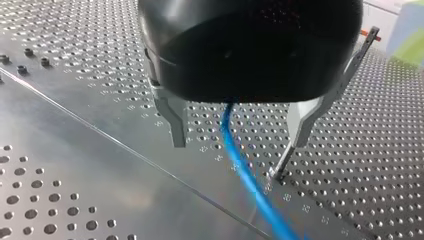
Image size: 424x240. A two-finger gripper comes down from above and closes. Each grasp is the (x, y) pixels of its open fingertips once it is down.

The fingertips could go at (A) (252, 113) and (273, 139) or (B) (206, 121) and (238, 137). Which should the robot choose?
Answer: B

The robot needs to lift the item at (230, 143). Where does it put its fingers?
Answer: [[216, 133], [232, 126]]

